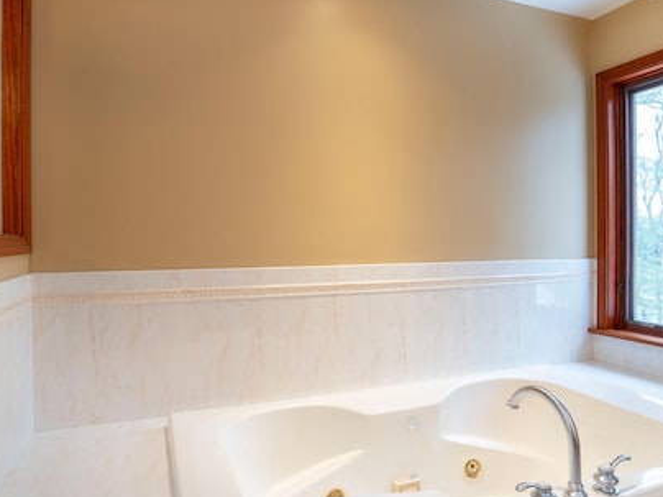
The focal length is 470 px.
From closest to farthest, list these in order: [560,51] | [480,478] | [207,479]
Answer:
[207,479] < [480,478] < [560,51]

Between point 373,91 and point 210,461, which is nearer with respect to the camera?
point 210,461

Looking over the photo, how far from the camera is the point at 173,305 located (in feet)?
5.71

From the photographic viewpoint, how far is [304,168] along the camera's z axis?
1.89m

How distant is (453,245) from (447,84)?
739 mm

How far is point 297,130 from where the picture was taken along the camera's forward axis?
6.18 ft

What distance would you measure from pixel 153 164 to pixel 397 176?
1002 millimetres

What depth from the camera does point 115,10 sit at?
1.66m

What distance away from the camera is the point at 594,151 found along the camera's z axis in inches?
95.8

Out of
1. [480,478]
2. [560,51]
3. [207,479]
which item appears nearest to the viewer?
[207,479]

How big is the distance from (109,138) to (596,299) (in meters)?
2.42

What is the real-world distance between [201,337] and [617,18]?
2.49 m

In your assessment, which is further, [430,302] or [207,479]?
[430,302]

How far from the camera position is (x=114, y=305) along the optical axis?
1.67m

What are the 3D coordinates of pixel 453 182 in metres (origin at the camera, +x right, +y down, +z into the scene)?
(0.56, -0.30, 2.15)

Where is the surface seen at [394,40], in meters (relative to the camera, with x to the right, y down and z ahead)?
(0.28, -0.92, 2.04)

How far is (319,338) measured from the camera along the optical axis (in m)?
1.93

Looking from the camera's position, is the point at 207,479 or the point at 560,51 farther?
the point at 560,51

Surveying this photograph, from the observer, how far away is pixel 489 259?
2.23 m

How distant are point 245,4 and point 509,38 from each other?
129 cm

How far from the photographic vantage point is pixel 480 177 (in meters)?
2.20

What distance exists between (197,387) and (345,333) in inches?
24.4

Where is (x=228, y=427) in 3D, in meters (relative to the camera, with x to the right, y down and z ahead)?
(-0.36, 0.62, 1.64)
